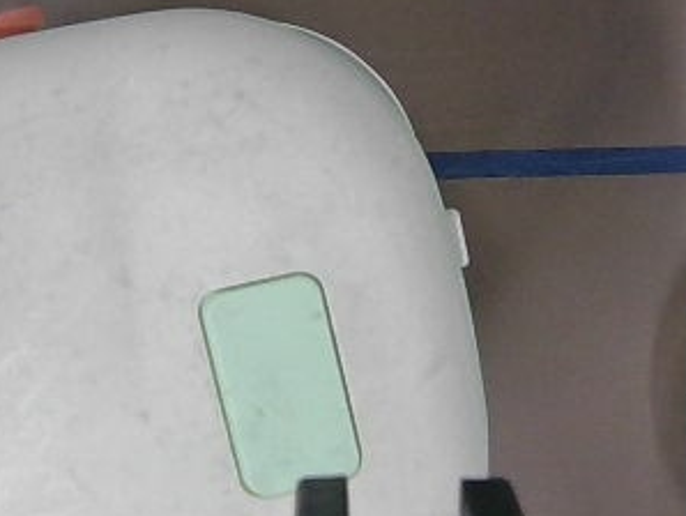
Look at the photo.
Along the viewing direction, how far away is the point at [281, 314]? Report lengths in centimetres. Leave out the unit.
21.9
Along the viewing direction, how far away is the point at [512, 344]? Report lengths in centimetres. Leave out the unit.
41.1
Now find how far the point at [323, 70] is from the point at [512, 344]. Report lengths in centimetres. Leave out the unit.
21.3
